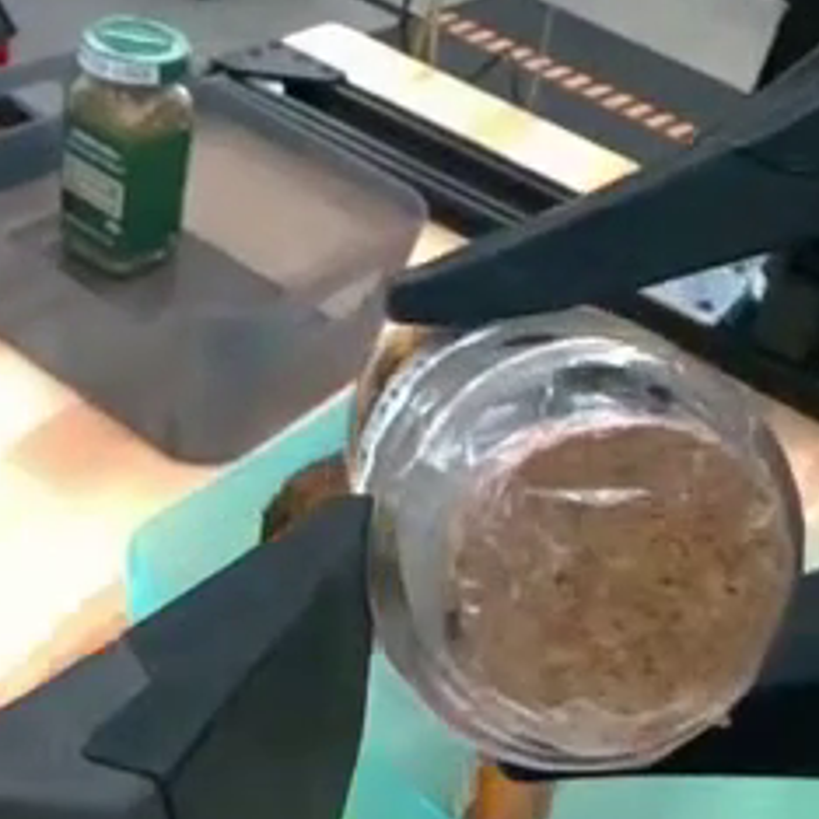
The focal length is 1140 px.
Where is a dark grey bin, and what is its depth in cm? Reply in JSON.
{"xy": [253, 330], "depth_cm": 41.4}
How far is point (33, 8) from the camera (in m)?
2.672
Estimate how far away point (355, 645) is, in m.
0.095
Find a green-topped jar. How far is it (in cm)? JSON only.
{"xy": [127, 145], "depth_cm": 48.6}
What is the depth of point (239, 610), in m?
0.080
